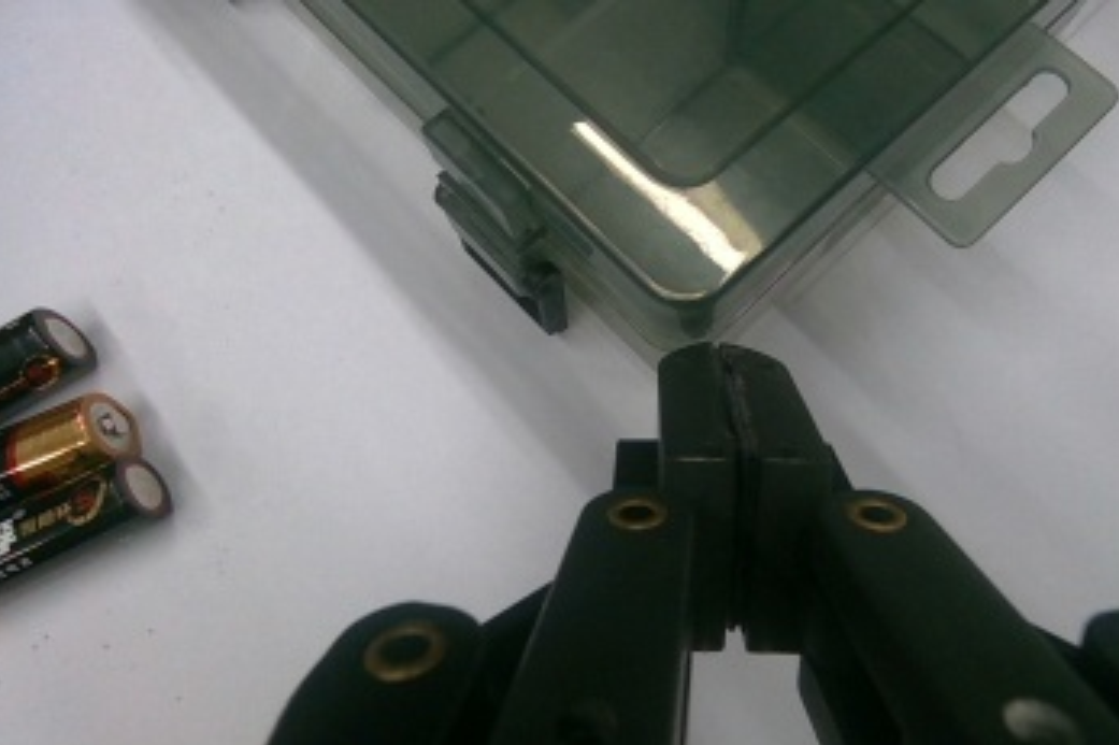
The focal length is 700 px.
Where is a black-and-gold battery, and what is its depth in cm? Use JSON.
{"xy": [56, 443], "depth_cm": 12.5}
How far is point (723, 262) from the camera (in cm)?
9.9
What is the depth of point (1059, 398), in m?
0.137
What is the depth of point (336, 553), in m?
0.131
